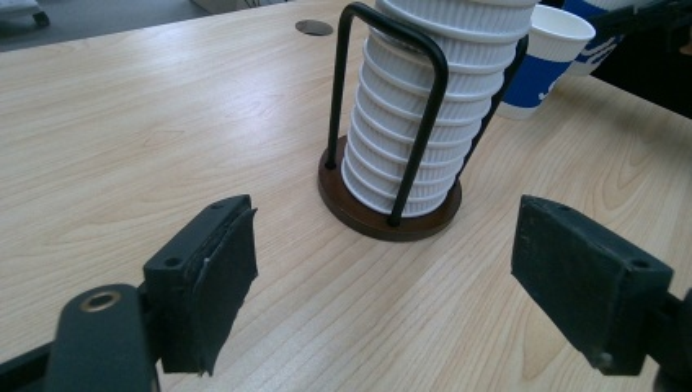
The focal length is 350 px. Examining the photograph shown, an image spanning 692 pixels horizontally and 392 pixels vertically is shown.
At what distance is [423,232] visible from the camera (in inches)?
9.09

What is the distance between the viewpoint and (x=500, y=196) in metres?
0.28

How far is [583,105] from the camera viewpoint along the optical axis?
0.41 m

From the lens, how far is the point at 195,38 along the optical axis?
38.4 cm

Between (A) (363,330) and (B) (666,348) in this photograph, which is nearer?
(B) (666,348)

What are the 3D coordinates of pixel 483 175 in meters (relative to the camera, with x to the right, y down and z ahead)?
(0.116, -0.016, 0.294)

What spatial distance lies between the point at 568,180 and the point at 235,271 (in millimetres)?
317

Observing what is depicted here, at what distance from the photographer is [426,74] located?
0.535 ft

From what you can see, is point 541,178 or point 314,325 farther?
point 541,178

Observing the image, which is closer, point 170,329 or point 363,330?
point 170,329

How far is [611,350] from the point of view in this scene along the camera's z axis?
0.221 feet

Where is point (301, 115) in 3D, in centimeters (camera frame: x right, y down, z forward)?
(-3.9, -7.1, 31.4)

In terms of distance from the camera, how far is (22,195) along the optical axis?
21.3cm

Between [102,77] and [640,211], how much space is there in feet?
1.56

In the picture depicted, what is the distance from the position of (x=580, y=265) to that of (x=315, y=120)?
0.861 ft

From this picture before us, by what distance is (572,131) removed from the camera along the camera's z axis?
36.9cm

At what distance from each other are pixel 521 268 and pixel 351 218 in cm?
14.2
